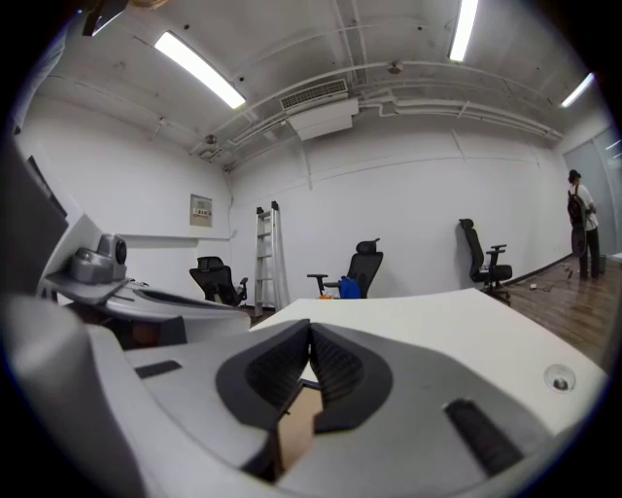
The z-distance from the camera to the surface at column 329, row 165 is 2.18 m.
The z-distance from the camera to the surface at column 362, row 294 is 1.29 m.
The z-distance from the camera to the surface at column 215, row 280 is 1.52 m.
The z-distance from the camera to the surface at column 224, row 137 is 1.99 m.
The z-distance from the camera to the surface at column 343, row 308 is 0.54 m.
